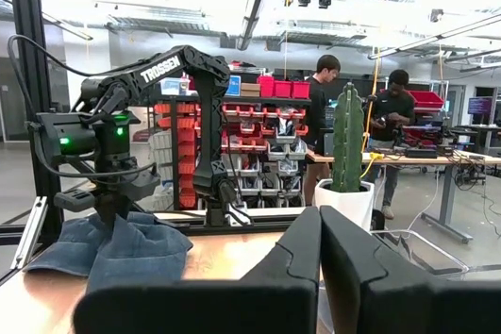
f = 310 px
between the blue denim hat at (x=141, y=255) and the cactus which is further from camera
Reply in plain English.
Answer: The cactus is further.
Planning a pinch grasp: is the cactus narrower than the 30 millimetres finger gap?
Answer: No
How big is the cactus along its longest side? Reply in plain English.
Answer: Roughly 242 millimetres at its longest.
